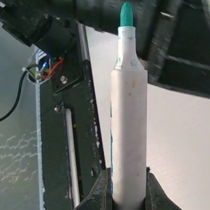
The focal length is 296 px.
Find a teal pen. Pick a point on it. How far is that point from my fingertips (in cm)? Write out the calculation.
Where the fingertips would meet: at (129, 178), depth ≈ 14.9 cm
Teal pen: at (128, 117), depth ≈ 9.7 cm
Forward = object depth - fingertip depth = 9.7 - 14.9 = -5.2 cm
Right of the fingertips ≈ 0.0 cm
Down from the fingertips ≈ -2.6 cm
Straight-line distance = sqrt(forward^2 + right^2 + down^2) = sqrt((-5.2)^2 + 0.0^2 + (-2.6)^2) = 5.8 cm
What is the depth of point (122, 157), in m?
0.100
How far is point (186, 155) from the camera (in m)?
0.374
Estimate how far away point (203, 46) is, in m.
0.223
